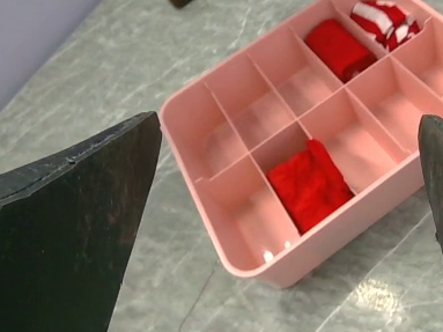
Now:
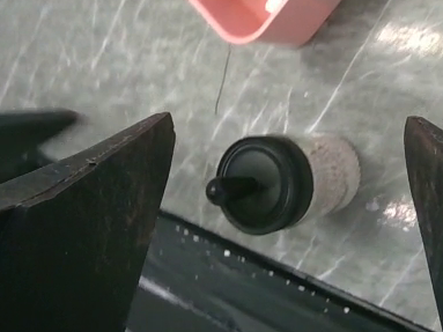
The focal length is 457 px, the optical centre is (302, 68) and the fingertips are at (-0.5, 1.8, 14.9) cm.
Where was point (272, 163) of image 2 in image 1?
out of view
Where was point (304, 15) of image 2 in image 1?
[297, 263]
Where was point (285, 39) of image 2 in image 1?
[274, 281]
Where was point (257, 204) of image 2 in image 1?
out of view
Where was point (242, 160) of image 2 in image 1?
out of view
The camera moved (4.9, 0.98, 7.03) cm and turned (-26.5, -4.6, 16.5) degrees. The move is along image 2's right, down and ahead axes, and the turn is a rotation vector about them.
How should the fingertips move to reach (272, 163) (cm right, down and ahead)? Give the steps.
Same point in image 1: out of view, so can't triangulate
Depth ≈ 27.7 cm
Right of the camera = (x − centre x) × depth ÷ focal length = (272 − 302) × 27.7 ÷ 457 = -1.8 cm
Down from the camera = (y − centre y) × depth ÷ focal length = (163 − 68) × 27.7 ÷ 457 = 5.8 cm
From the fingertips = (right, down, depth) − fingertips = (-1.8, 5.8, 27.7) − (-0.5, 1.8, 14.9) = (-1.3, 4.0, 12.8) cm
Would the fingertips close on that exact spot? no
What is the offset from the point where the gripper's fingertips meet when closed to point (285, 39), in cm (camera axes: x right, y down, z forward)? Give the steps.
Same point in image 1: (274, 281)
Lens distortion: small
Corrected for the turn = (274, 281) rotated by (26.5, 4.6, -16.5) degrees = (339, 53)
Disparity in x = 339 − 285 = 54 px
Pixels from centre = 339 − 302 = 37 px
Depth = (focal length × move right − pixels from centre × move ahead) ÷ disparity = (457 × 4.9 − 37 × 7.03) ÷ 54 = (2239.3 − 260.11) ÷ 54 = 1979.19 ÷ 54 = 36.7 cm
Right of the camera = (x − centre x) × depth ÷ focal length = (285 − 302) × 36.7 ÷ 457 = -1.4 cm
Down from the camera = (y − centre y) × depth ÷ focal length = (39 − 68) × 36.7 ÷ 457 = -2.3 cm
From the fingertips = (right, down, depth) − fingertips = (-1.4, -2.3, 36.7) − (-0.5, 1.8, 14.9) = (-0.9, -4.1, 21.8) cm
Would the fingertips close on that exact spot? no
